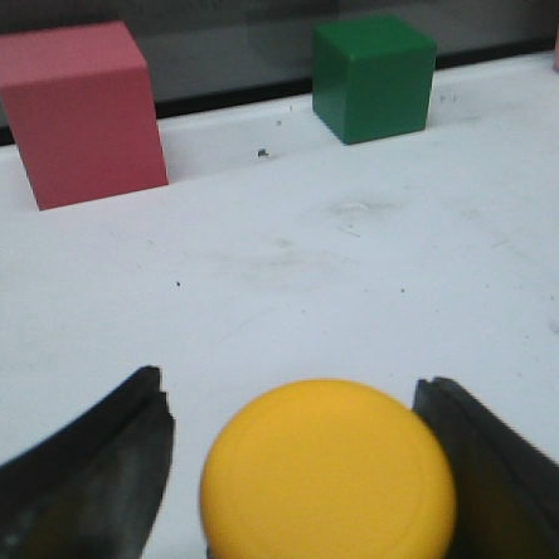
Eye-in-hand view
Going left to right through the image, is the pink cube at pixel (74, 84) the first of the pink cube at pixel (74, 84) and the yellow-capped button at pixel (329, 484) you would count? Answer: Yes
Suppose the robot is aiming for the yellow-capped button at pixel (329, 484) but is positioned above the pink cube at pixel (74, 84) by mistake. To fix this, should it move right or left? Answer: Right
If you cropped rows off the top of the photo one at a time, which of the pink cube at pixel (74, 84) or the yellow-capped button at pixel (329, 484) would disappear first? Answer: The pink cube
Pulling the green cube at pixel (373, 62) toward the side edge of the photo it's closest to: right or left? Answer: Right
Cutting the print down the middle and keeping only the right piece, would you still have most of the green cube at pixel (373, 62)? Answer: Yes
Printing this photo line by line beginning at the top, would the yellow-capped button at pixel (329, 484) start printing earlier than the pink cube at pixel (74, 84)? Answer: No
